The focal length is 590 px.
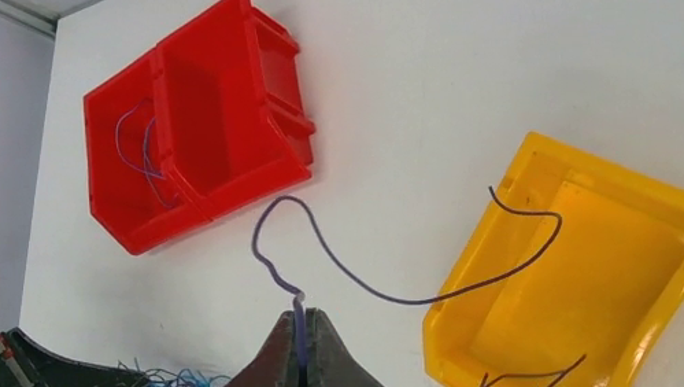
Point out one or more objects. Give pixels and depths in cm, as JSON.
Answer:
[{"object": "yellow bin", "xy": [673, 210], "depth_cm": 33.8}]

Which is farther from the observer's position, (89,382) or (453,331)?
(89,382)

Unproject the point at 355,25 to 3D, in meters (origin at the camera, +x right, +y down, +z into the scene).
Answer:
(0.010, -0.157, 0.569)

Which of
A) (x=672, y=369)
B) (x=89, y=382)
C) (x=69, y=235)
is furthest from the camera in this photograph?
(x=69, y=235)

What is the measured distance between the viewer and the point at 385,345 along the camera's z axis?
48.1 centimetres

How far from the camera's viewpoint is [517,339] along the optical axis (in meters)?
0.426

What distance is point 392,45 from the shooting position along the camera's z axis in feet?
1.783

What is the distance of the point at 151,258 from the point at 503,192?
42.5 cm

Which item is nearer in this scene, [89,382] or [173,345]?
[89,382]

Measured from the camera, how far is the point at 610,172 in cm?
34.9

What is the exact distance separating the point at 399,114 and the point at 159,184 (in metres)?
0.294

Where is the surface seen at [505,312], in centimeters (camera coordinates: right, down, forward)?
(11.8, 8.6, 43.4)

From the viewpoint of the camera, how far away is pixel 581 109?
1.454 ft

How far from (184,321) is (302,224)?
17.3cm

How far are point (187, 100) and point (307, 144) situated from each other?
0.440ft

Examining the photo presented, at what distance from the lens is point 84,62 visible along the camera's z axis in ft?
2.647

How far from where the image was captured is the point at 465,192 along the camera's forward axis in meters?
0.475

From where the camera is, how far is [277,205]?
57.2 centimetres
